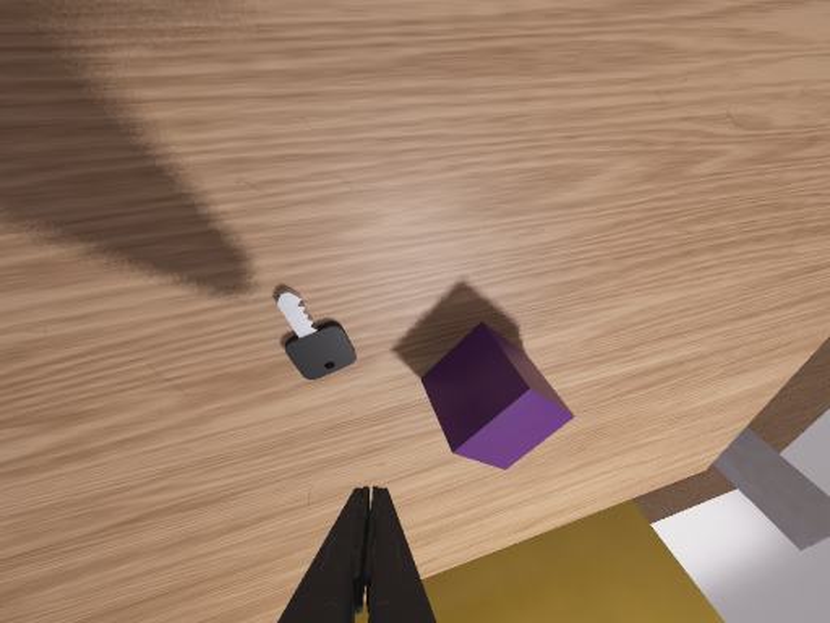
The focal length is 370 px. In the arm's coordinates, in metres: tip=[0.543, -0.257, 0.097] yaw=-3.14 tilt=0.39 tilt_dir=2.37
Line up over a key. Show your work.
Key: pixel (313, 339)
Where the gripper would land: (340, 359)
Error right in the picture ~ -0.009 m
Error up in the picture ~ 0.012 m
Picture right, in the arm's axes = (cos(yaw), sin(yaw)) = (cos(-3.14), sin(-3.14)) = (-1.000, -0.002)
Picture up, in the arm's axes = (-sin(yaw), cos(yaw)) = (0.002, -1.000)
Move = error right * picture right + error up * picture up = -0.009 * (-1.000, -0.002) + 0.012 * (0.002, -1.000) = (0.009, -0.012) m
Goal = tip + move = (0.543, -0.257) + (0.009, -0.012) = (0.552, -0.269) m
Length of the move = sqrt(0.009**2 + (-0.012)**2) = 0.015 m
Lined up before the move (within 0.02 m)? 0.015 < 0.02, so yes
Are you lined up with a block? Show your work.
Block: pixel (493, 399)
Where the gripper would land: (340, 359)
Error right in the picture ~ 0.053 m
Error up in the picture ~ -0.008 m
Picture right, in the arm's axes = (cos(yaw), sin(yaw)) = (cos(-3.14), sin(-3.14)) = (-1.000, -0.002)
Picture up, in the arm's axes = (-sin(yaw), cos(yaw)) = (0.002, -1.000)
Move = error right * picture right + error up * picture up = 0.053 * (-1.000, -0.002) + (-0.008) * (0.002, -1.000) = (-0.053, 0.008) m
Goal = tip + move = (0.543, -0.257) + (-0.053, 0.008) = (0.490, -0.249) m
Length of the move = sqrt((-0.053)**2 + 0.008**2) = 0.054 m
Lined up (within 0.02 m)? 0.054 >= 0.02, so no
